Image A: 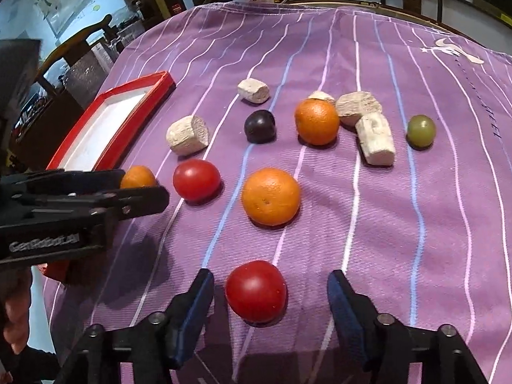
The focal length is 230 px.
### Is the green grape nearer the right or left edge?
right

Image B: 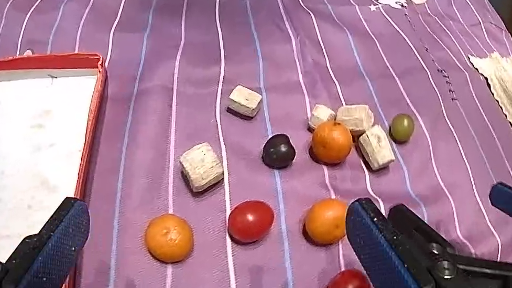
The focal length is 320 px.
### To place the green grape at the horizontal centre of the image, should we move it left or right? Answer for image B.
left

